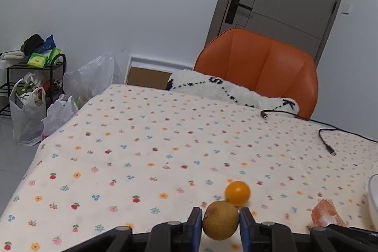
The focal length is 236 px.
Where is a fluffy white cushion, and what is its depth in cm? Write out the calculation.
Location: (231, 88)
Endpoints: (169, 78), (299, 109)
Apparent span = √((299 - 169)² + (109 - 78)²) = 134 px
Actual span ≈ 48.1 cm
Distance from the camera = focal length · actual span / apparent span = 236 · 48.1 / 134 = 84.7 cm
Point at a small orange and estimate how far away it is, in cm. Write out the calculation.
Location: (238, 193)
Endpoints: (227, 186), (248, 199)
Apparent span = √((248 - 227)² + (199 - 186)²) = 25 px
Actual span ≈ 2.5 cm
Distance from the camera = focal length · actual span / apparent span = 236 · 2.5 / 25 = 23.6 cm
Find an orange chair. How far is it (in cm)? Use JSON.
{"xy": [255, 66], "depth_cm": 88.4}
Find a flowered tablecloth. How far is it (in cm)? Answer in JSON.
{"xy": [129, 167], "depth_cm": 23.3}
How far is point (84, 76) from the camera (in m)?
1.222
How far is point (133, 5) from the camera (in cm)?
125.6
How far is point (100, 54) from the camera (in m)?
1.394
